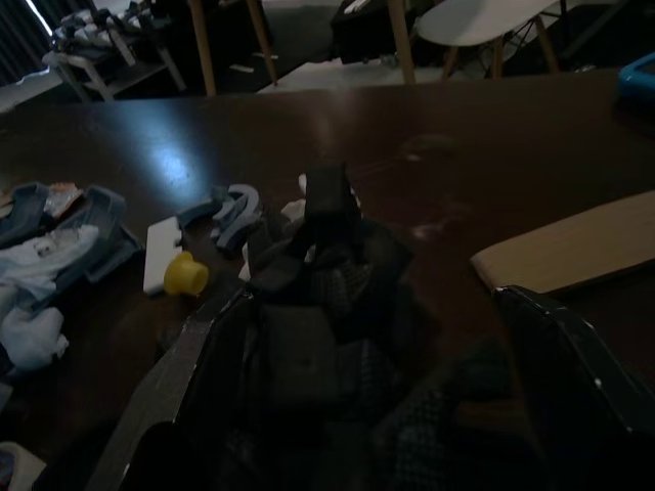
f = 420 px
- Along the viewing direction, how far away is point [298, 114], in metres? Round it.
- 0.42 metres
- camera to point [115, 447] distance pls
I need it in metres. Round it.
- 0.06 metres
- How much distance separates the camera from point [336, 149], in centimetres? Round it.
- 36 centimetres
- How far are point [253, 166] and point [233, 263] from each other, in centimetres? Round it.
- 12 centimetres
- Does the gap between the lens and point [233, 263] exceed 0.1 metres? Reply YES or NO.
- YES
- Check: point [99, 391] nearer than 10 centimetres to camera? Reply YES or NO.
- NO
